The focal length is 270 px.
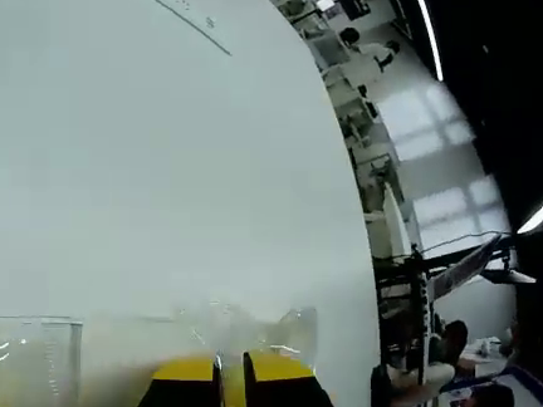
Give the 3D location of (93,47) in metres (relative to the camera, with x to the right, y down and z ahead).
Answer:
(-0.105, -0.103, 0.118)

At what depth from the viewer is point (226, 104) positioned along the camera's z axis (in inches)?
8.96

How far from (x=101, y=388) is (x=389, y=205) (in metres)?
2.031

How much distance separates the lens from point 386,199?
189.6cm

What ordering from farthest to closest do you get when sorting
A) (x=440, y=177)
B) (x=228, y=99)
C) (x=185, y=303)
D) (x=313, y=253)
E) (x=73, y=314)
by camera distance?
1. (x=440, y=177)
2. (x=313, y=253)
3. (x=228, y=99)
4. (x=185, y=303)
5. (x=73, y=314)

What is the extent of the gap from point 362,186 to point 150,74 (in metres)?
4.678

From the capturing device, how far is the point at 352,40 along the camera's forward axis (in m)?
2.462

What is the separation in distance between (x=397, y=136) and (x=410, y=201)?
123.0cm

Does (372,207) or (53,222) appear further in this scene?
(372,207)

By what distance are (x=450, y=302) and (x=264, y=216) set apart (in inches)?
179.05

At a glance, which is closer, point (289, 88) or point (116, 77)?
point (116, 77)

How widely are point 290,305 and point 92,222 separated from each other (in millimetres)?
172

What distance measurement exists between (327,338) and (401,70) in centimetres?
590.0

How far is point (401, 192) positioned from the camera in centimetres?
416.0

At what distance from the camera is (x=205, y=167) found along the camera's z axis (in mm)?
177

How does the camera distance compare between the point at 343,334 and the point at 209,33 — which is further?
the point at 343,334

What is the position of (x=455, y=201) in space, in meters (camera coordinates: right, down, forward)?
(3.104, -0.114, 3.685)

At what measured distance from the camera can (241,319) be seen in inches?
6.29

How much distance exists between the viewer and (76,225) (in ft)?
0.297

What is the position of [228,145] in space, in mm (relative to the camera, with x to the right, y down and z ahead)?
(-34, -47, 208)

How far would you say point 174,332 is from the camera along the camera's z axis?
0.379ft

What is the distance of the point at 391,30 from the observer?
482.2 centimetres

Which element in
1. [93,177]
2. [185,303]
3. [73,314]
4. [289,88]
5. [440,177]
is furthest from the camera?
[440,177]
